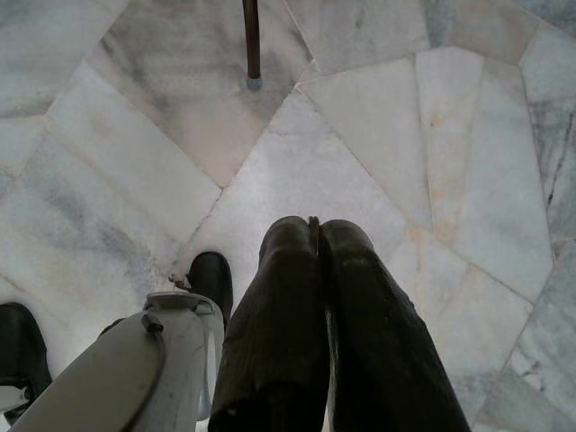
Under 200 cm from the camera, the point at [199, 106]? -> Yes.
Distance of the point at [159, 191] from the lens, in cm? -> 62.6 cm.
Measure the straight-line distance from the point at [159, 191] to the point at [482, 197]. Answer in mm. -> 613 mm.
